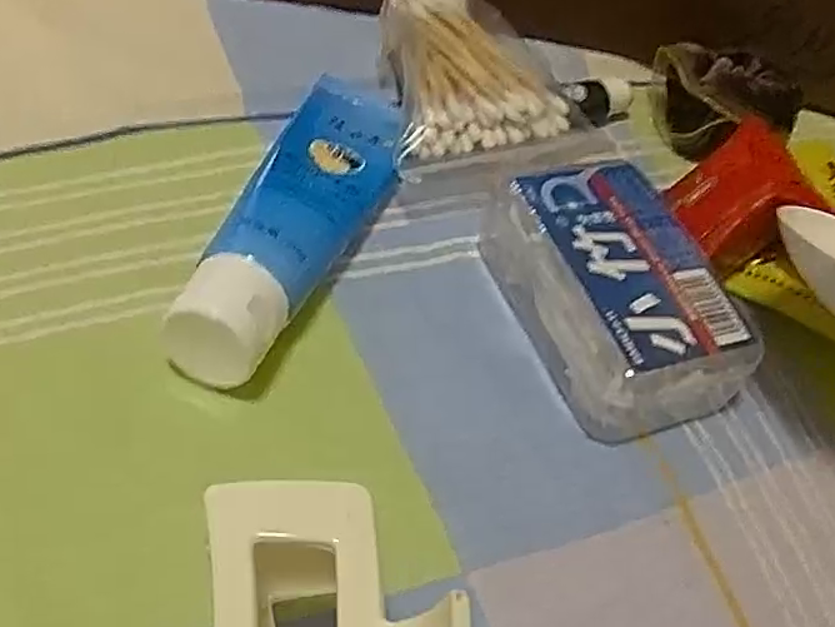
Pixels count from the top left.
With the gripper at the image centre, which of its sides is less likely to bump the red sachet at pixel x=734, y=192, left or right?
(A) left
(B) right
A
Tapping the red sachet at pixel x=734, y=192 on its left side as the camera sees it: will that move the red sachet at pixel x=734, y=192 away from the blue tube at pixel x=325, y=175?
(A) no
(B) yes
B
